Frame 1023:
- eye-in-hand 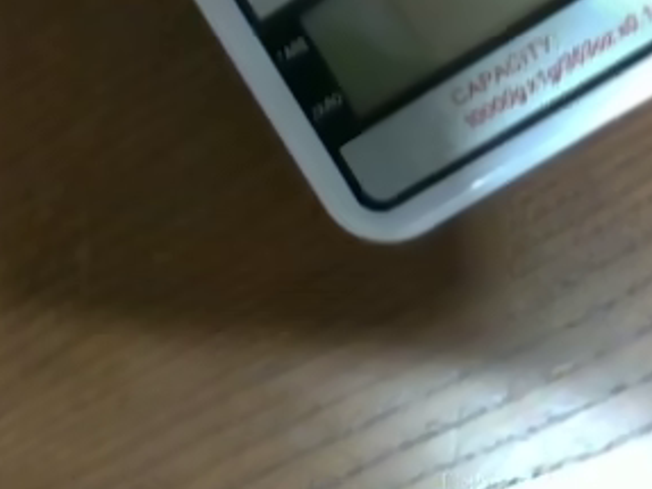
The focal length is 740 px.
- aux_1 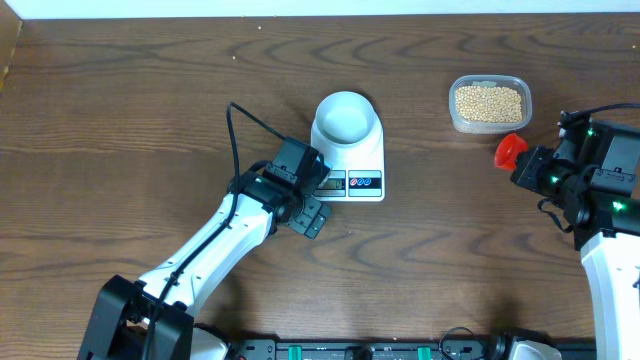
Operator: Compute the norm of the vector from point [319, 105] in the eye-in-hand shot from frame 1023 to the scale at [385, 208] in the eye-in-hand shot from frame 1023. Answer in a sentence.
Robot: It's about 2.1 cm.
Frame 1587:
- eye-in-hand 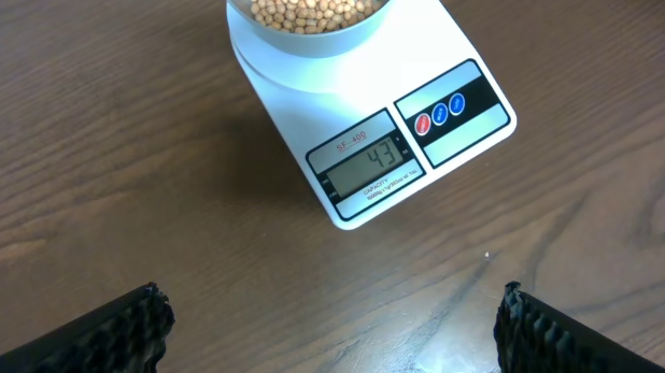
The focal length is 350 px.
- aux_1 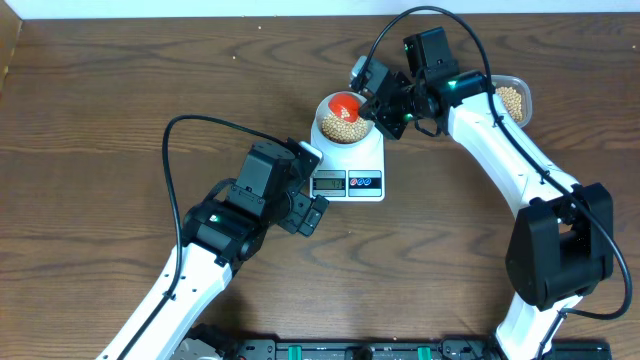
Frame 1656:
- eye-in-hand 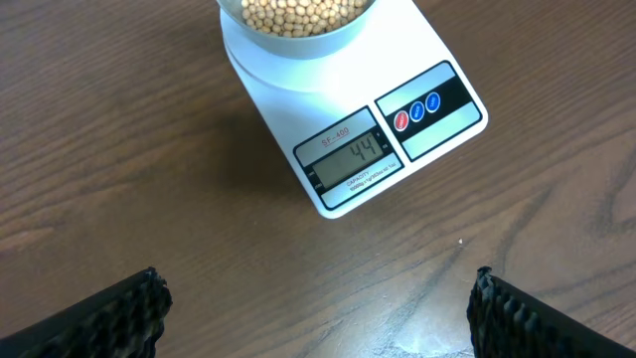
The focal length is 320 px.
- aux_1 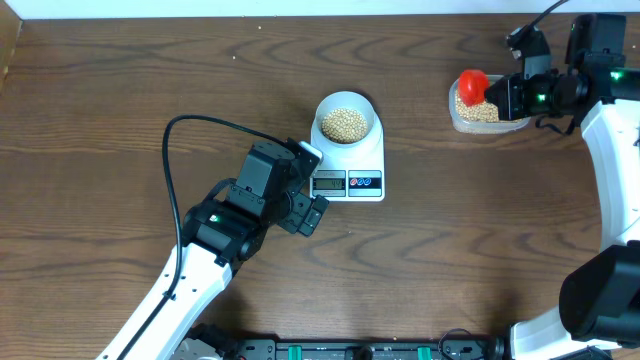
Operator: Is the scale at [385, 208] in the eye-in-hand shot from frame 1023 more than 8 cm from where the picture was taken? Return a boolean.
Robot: true
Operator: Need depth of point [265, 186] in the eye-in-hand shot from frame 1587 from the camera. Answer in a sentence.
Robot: I'd estimate 26.3 cm.
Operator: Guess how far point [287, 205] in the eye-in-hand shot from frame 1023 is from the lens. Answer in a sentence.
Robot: It's 14.7 cm away.
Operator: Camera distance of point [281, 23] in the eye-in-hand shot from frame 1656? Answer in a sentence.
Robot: I'd say 22.5 cm.
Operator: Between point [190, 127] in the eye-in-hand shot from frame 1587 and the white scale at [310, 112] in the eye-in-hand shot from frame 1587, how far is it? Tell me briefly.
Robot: Around 10.0 cm.
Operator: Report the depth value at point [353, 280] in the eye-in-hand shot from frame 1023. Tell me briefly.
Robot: Estimated at 14.8 cm.
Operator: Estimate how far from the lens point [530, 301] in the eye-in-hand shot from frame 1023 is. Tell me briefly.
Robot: Depth: 14.5 cm.
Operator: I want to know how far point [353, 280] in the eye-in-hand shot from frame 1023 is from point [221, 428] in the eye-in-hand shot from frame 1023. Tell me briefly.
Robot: About 4.2 cm, straight-line.
